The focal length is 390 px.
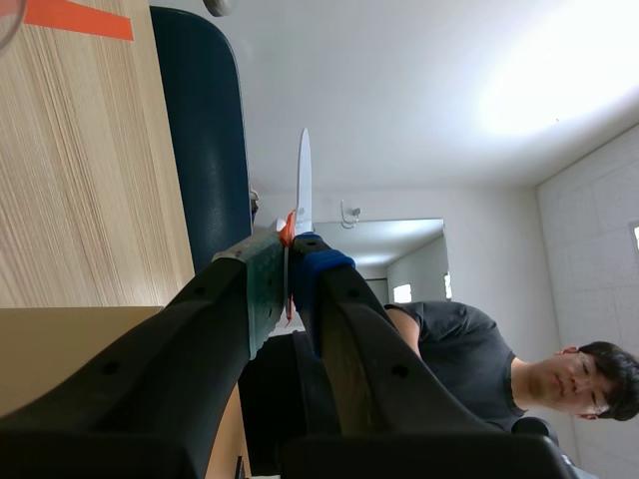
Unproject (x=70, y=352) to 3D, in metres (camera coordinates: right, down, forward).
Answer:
(-0.095, 0.043, 0.144)

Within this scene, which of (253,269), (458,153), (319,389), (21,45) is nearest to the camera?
(253,269)

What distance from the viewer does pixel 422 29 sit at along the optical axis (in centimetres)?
119.1

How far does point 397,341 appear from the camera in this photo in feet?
0.247

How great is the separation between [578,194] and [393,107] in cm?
130.1

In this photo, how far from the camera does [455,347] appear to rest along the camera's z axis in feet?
3.328

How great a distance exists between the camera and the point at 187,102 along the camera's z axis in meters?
0.503

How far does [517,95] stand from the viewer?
154.7cm

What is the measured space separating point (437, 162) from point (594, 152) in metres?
0.811

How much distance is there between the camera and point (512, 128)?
1.805 m

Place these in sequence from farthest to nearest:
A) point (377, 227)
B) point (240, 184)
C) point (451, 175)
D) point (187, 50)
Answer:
point (377, 227) → point (451, 175) → point (240, 184) → point (187, 50)

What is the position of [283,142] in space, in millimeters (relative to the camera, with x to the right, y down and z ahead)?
(-207, -463, 1903)

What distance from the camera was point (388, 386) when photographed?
0.209ft

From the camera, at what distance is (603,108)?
163.9 cm

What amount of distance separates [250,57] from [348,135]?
681mm

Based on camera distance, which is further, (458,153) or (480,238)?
(480,238)

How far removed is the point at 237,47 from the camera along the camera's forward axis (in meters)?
1.233

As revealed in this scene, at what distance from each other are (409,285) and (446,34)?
2.276 m

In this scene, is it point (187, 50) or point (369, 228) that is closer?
point (187, 50)

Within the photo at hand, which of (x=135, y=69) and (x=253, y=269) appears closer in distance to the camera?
(x=253, y=269)

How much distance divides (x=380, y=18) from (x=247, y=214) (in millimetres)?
847

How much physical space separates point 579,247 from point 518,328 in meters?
0.607

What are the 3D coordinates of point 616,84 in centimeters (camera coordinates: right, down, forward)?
(111.8, -58.8, 148.1)
